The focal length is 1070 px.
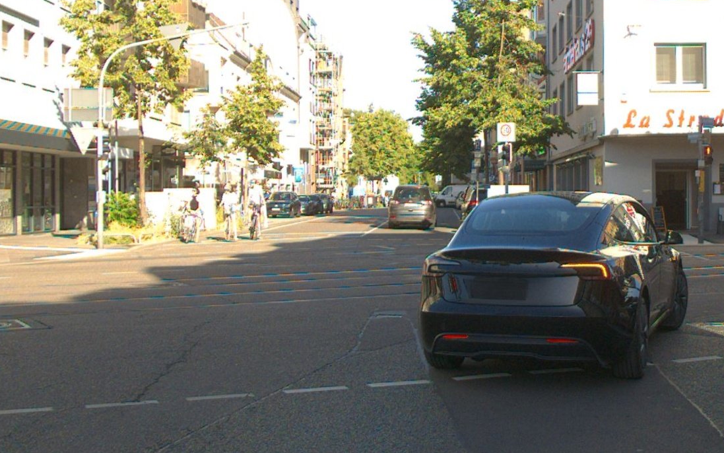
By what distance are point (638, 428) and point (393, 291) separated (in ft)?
28.3

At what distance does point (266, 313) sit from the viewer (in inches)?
491

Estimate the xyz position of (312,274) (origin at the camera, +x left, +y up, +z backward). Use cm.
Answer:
(84, -78, -1857)

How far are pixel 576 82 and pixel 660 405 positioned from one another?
3844 centimetres

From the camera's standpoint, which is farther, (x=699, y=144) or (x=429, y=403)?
(x=699, y=144)

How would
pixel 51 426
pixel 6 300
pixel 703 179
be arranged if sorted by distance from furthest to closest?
pixel 703 179 → pixel 6 300 → pixel 51 426

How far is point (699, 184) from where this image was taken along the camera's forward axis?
3799 centimetres

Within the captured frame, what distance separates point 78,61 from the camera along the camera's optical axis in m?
34.9

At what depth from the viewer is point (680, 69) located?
35972 mm

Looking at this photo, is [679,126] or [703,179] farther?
[679,126]

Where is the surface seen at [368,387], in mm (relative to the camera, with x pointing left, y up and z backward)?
(-58, -1145, -8075)

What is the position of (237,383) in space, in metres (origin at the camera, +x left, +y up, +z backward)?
(0.94, -1.14, -8.36)

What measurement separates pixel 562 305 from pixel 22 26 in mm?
32799

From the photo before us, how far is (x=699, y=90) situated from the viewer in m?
35.7

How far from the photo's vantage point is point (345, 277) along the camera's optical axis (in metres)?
17.7

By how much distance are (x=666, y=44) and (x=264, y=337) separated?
94.3 ft

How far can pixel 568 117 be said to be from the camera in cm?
4732

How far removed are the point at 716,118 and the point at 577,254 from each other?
1123 inches

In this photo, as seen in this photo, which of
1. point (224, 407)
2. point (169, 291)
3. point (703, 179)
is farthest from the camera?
point (703, 179)

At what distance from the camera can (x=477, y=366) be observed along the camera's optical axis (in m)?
8.77

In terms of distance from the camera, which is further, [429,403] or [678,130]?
[678,130]

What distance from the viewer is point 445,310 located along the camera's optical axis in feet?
26.1

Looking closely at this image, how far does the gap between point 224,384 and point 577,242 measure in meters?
2.87
